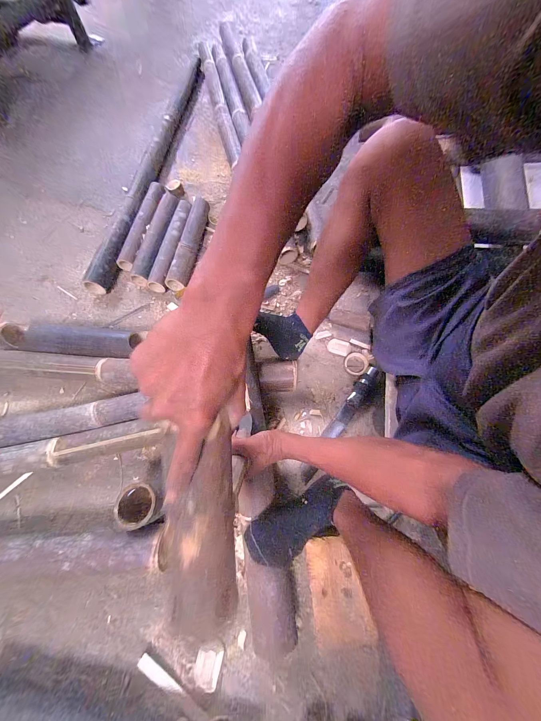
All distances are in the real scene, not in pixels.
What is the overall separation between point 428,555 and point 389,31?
49.0 centimetres

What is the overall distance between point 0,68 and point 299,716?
2.402 m

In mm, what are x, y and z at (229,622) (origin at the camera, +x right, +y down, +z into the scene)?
(-81, 517, 473)

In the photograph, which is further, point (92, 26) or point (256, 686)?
point (92, 26)

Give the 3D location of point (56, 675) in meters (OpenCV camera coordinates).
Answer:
(-0.381, 0.563, 0.430)

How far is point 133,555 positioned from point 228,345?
0.501 m

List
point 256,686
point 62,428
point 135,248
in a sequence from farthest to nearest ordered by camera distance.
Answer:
point 135,248 → point 62,428 → point 256,686

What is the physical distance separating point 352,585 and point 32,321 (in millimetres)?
1038

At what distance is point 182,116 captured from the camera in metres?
1.063

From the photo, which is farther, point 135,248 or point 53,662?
point 135,248

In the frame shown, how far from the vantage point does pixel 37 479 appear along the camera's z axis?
55.6cm

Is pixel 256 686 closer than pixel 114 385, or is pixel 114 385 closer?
pixel 256 686

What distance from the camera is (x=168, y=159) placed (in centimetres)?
97.3

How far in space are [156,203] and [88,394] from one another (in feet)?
2.236

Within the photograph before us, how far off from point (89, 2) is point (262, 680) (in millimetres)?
2910

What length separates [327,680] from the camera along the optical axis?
1.430 ft

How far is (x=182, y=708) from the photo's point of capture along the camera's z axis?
41.6 cm

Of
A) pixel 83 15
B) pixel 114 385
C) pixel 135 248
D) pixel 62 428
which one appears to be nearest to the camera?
pixel 62 428

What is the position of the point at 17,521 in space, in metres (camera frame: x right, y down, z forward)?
(-0.555, 0.354, 0.529)

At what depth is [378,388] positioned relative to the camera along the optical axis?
2.021ft

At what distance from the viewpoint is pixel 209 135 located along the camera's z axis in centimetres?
106.9

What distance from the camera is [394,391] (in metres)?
0.529

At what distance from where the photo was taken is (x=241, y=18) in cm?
149.2
